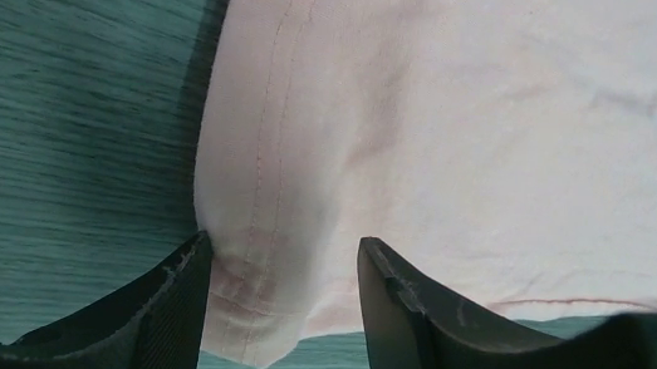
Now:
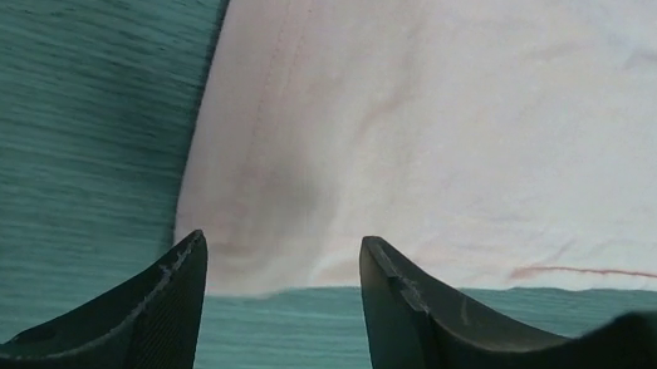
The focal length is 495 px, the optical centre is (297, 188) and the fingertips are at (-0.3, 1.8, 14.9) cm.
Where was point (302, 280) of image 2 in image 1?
[290, 326]
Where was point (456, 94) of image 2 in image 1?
[435, 138]
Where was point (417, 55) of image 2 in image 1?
[398, 102]
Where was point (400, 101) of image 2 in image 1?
[381, 146]
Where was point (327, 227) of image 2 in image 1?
[314, 272]
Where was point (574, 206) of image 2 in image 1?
[543, 240]
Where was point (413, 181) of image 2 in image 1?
[394, 225]
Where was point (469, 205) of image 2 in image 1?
[445, 245]
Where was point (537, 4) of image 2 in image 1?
[510, 49]
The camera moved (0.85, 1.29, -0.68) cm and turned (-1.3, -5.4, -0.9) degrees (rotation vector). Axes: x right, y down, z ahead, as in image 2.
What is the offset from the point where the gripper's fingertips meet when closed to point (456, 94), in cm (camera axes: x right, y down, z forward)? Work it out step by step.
Match in image 1: (435, 138)
Lens distortion: small
Without the rotation = (435, 138) rotated by (1.3, 5.4, 0.9) degrees = (488, 127)
Parallax in y = 127 - 94 = 33 px
Pixels from centre = 127 - 188 = -61 px
Depth = (focal length * move down - pixels from centre * move ahead) / parallax = (495 * 1.29 - (-61) * (-0.68)) / 33 = (638.55 - 41.48) / 33 = 597.07 / 33 = 18.1 cm
Right of the camera = (x - centre x) * depth / focal length = (456 - 297) * 18.1 / 495 = 5.8 cm
Down from the camera = (y - centre y) * depth / focal length = (94 - 188) * 18.1 / 495 = -3.4 cm
Offset = (right, down, depth) - fingertips = (5.8, -3.4, 18.1) - (-0.3, 1.8, 14.9) = (6.1, -5.2, 3.2) cm
If I closed now, would that point be between the fingertips? no
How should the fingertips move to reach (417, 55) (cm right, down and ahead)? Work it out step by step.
Match in image 1: (398, 102)
Lens distortion: small
Without the rotation = (398, 102) rotated by (1.3, 5.4, 0.9) degrees = (450, 90)
Parallax in y = 90 - 55 = 35 px
Pixels from centre = 90 - 188 = -98 px
Depth = (focal length * move down - pixels from centre * move ahead) / parallax = (495 * 1.29 - (-98) * (-0.68)) / 35 = (638.55 - 66.64) / 35 = 571.91 / 35 = 16.3 cm
Right of the camera = (x - centre x) * depth / focal length = (417 - 297) * 16.3 / 495 = 4.0 cm
Down from the camera = (y - centre y) * depth / focal length = (55 - 188) * 16.3 / 495 = -4.4 cm
Offset = (right, down, depth) - fingertips = (4.0, -4.4, 16.3) - (-0.3, 1.8, 14.9) = (4.3, -6.2, 1.4) cm
If I closed now, would that point be between the fingertips? no
